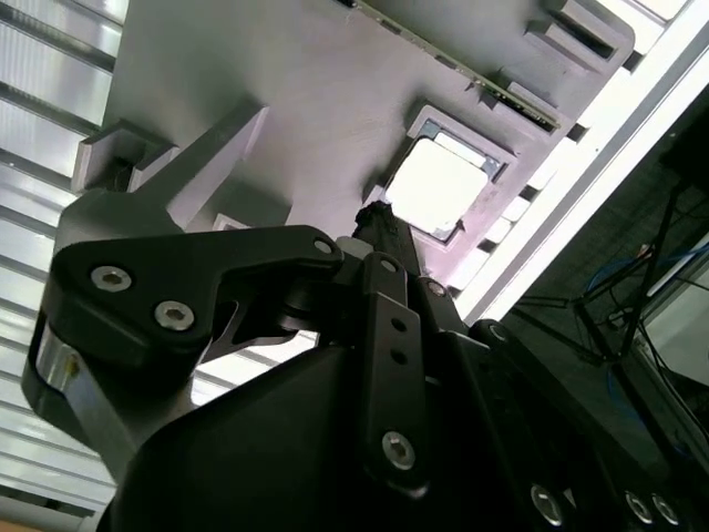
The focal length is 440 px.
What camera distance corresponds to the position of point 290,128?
23.2 centimetres

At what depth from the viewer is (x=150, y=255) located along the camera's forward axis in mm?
85

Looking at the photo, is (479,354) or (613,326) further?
(613,326)

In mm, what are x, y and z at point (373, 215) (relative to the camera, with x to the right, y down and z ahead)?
(8, -17, 164)

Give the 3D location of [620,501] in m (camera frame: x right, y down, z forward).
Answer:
(0.048, 0.043, 0.077)

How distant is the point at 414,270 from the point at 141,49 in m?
0.181

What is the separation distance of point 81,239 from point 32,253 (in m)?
0.231

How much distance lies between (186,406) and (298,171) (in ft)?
0.609

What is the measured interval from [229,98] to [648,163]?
118.3cm

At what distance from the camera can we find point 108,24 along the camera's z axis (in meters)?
0.215

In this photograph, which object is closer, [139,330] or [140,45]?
[139,330]

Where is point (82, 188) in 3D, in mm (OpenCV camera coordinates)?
(-133, -36, 214)

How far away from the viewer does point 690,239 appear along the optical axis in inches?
45.91

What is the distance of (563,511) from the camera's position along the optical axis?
0.218 feet

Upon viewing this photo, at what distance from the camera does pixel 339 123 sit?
0.229 meters

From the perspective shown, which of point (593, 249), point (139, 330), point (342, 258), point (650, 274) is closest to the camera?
point (139, 330)

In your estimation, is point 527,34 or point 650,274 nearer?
point 527,34

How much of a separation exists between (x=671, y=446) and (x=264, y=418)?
97.3cm

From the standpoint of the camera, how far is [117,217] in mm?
111

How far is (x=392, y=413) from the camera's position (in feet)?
0.236

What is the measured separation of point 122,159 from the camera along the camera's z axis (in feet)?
0.771

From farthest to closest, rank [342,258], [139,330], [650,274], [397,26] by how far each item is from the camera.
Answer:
1. [650,274]
2. [397,26]
3. [342,258]
4. [139,330]

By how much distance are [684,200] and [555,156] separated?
1.141 m
